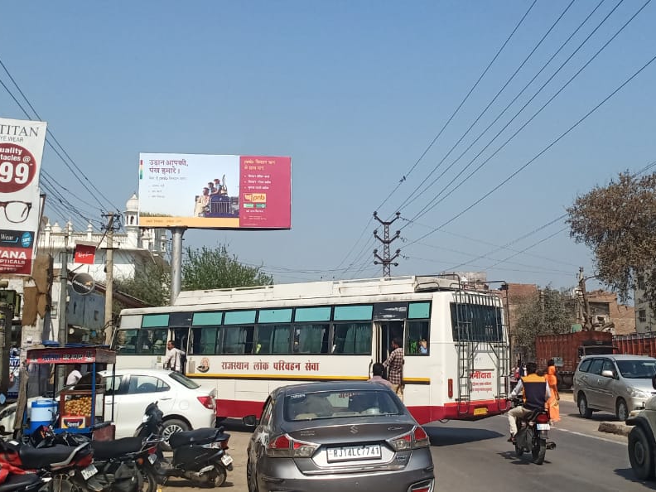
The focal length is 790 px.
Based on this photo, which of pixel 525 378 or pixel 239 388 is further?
pixel 239 388

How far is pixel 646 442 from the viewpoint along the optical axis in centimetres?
1089

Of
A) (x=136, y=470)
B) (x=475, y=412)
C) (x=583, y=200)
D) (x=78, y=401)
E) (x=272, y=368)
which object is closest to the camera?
(x=136, y=470)

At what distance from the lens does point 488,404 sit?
16.3 metres

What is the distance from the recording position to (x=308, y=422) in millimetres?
7892

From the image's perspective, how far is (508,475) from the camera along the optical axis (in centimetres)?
1171

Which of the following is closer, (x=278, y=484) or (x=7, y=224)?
(x=278, y=484)

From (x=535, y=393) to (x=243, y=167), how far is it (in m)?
29.3

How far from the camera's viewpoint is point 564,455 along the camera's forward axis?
1389 centimetres

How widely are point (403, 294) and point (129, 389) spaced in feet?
19.2

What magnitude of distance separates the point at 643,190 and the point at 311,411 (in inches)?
1026

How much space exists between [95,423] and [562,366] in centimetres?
2573

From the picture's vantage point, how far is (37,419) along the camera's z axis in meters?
13.5

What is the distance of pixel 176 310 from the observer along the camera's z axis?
21809mm

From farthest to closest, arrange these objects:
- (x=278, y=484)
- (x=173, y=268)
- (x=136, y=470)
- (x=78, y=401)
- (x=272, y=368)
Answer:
(x=173, y=268) > (x=272, y=368) > (x=78, y=401) > (x=136, y=470) > (x=278, y=484)

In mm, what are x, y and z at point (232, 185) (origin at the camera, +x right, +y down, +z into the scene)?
(-4843, -3055, 40381)

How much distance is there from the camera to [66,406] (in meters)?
13.1

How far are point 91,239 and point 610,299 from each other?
46.5 m

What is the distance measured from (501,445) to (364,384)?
307 inches

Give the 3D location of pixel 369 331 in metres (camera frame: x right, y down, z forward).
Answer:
(0.90, 1.86, 17.09)

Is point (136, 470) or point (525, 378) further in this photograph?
point (525, 378)

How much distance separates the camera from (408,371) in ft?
52.6

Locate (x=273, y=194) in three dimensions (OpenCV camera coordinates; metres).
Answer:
(-2.74, -2.64, 40.32)
